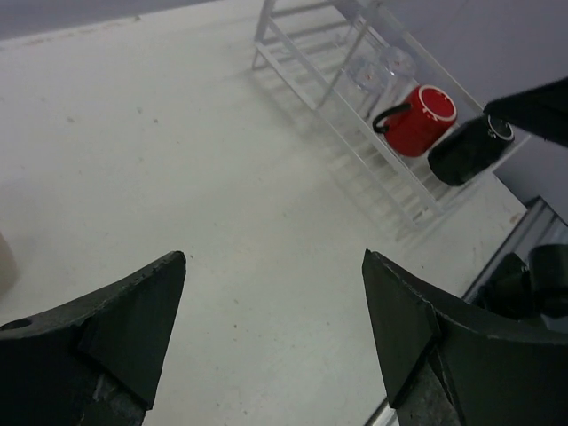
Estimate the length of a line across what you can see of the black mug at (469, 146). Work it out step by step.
Real span ≈ 7.6 cm
Edges: (456, 129), (486, 168)
Span in pixels = √((486 − 456)² + (168 − 129)²) = 49 px
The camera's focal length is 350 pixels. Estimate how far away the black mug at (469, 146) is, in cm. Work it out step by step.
Depth = focal length × real span / span in pixels = 350 × 7.6 / 49 = 54.3 cm
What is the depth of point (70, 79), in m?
0.486
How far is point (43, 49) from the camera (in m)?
0.492
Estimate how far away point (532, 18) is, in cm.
59.4
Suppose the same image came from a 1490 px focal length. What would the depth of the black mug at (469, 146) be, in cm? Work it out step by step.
Depth = focal length × real span / span in pixels = 1490 × 7.6 / 49 = 231.1 cm
